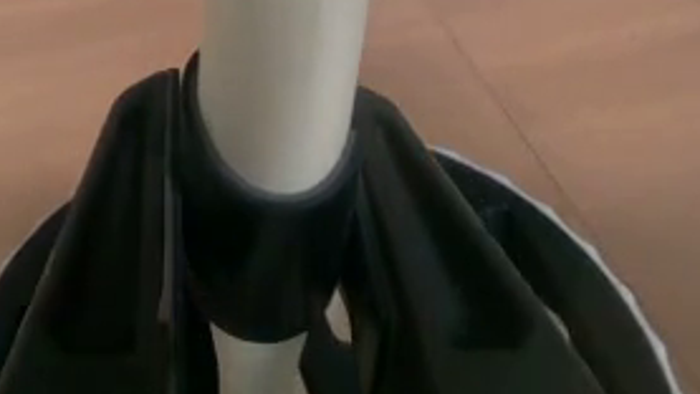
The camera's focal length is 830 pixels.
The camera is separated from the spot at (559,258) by 19.4 cm.
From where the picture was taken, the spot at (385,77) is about 52.1 cm away.
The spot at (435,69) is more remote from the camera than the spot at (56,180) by 9.9 cm.
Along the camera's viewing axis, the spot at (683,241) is 47.6 cm out.
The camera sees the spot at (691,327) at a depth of 44.3 cm.
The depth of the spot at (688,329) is 44.2 cm.
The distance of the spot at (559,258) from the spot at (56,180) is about 31.9 cm.
